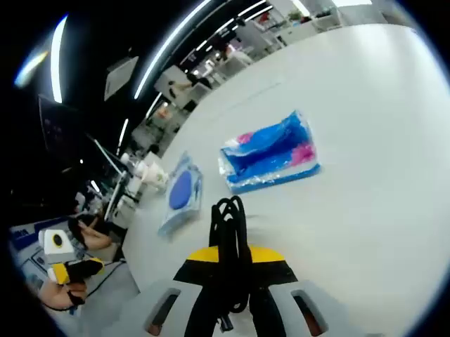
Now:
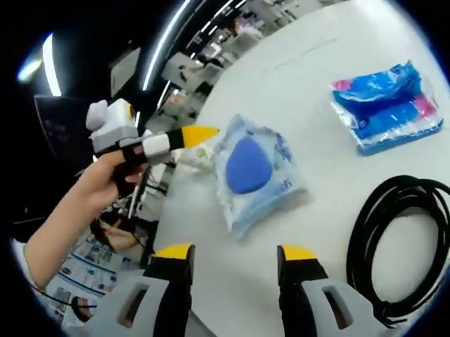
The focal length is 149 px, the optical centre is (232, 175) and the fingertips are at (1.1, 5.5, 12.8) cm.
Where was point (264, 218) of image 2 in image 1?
[180, 225]
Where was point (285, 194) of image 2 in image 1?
[185, 212]
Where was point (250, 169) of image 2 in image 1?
[181, 193]
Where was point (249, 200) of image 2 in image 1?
[175, 213]
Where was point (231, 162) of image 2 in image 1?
[175, 187]
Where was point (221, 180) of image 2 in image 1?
[167, 199]
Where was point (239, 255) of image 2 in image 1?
[166, 248]
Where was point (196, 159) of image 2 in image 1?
[155, 182]
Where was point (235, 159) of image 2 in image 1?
[177, 185]
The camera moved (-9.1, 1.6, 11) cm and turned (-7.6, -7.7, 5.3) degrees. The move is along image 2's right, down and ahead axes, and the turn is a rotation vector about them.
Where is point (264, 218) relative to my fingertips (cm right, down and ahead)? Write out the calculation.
Same point in image 1: (180, 225)
Lens distortion: too large to triangulate
Depth by eye ≈ 16.8 cm
Right of the camera ≈ 3.7 cm
Down from the camera ≈ 5.1 cm
Offset = (right, down, depth) − fingertips = (3.7, 5.1, 16.8) − (1.1, 5.5, 12.8) = (2.6, -0.4, 4.0) cm
Between the fingers? no
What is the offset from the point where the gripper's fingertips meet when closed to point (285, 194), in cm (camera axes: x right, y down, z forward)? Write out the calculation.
Same point in image 1: (185, 212)
Lens distortion: too large to triangulate
Depth by eye ≈ 13.3 cm
Right of the camera ≈ 5.0 cm
Down from the camera ≈ 1.8 cm
Offset = (right, down, depth) − fingertips = (5.0, 1.8, 13.3) − (1.1, 5.5, 12.8) = (3.9, -3.7, 0.5) cm
Between the fingers? no
